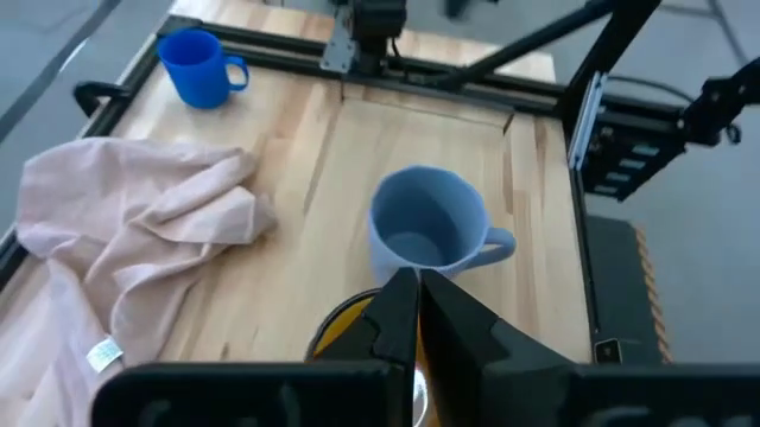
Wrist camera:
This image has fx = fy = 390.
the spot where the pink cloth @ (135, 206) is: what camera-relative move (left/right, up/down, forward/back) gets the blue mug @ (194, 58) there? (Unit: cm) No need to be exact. left by 4 centimetres / down by 24 centimetres / back by 9 centimetres
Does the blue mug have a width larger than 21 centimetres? no
